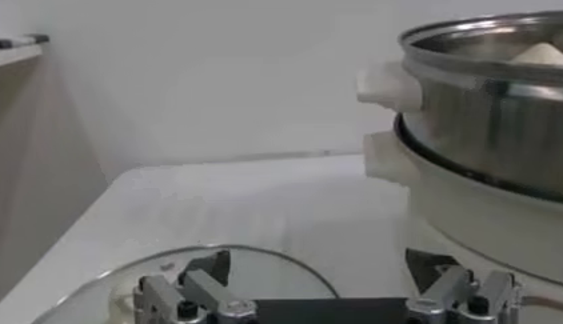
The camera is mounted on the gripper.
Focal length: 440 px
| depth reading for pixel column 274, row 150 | 709mm |
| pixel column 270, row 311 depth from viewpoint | 162mm |
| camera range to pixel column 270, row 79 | 665mm |
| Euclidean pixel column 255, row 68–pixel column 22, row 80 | 366mm |
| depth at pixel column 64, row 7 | 643mm |
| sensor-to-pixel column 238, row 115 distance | 690mm |
